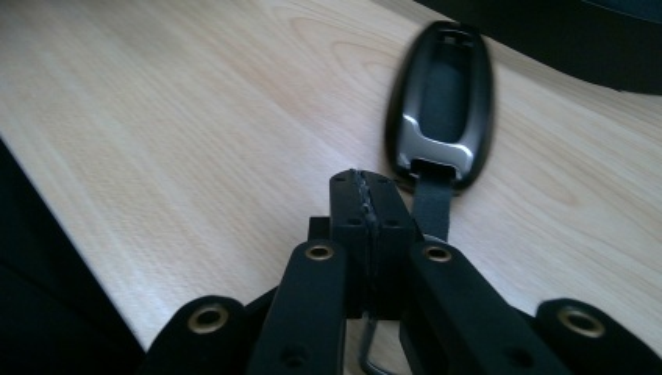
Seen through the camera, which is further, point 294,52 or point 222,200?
point 294,52

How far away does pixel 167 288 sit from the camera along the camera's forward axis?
0.359 feet

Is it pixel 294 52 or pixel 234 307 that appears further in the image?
pixel 294 52

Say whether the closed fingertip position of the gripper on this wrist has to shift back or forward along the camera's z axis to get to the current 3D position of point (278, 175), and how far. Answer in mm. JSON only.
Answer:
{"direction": "forward", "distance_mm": 18}

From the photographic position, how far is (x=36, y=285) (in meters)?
0.115

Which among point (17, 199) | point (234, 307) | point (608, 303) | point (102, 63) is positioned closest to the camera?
point (234, 307)

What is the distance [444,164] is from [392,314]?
0.056 metres

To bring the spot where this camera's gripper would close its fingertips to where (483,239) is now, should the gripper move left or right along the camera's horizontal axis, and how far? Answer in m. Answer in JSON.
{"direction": "right", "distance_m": 0.043}

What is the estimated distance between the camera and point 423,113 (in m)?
0.125

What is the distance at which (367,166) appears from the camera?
0.132 metres

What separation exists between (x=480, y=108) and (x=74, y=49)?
0.195 metres

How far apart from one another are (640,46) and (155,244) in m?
0.197

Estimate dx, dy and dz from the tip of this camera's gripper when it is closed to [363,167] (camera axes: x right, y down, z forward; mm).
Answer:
(4, -14, 19)

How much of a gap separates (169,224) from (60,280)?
0.040 metres

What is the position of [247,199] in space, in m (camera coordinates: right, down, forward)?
(-0.031, 0.004, 0.125)

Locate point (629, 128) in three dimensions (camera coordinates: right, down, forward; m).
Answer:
(0.123, -0.024, 0.138)

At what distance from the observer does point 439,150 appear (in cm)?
11.5

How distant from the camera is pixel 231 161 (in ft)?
0.440

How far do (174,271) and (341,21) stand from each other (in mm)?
144

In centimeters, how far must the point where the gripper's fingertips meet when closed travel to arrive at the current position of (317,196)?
1.9

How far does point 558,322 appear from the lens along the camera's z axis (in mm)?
56

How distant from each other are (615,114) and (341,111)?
0.116 meters

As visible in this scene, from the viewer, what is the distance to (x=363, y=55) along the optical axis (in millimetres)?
164

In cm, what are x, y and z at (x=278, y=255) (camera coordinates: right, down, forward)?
(-1.7, 2.3, 11.4)

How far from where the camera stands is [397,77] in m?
0.143

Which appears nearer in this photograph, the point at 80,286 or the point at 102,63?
the point at 80,286

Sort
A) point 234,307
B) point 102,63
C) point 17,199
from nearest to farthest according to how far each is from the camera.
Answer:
point 234,307, point 17,199, point 102,63
